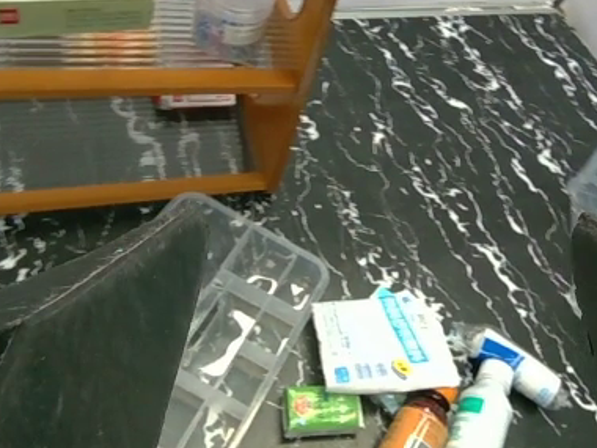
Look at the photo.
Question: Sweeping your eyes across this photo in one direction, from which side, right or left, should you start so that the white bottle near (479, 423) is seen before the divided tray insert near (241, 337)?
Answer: Right

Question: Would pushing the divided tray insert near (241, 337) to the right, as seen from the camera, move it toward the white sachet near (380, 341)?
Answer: Yes

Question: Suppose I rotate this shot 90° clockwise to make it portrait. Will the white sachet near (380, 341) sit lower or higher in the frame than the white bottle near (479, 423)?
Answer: Higher

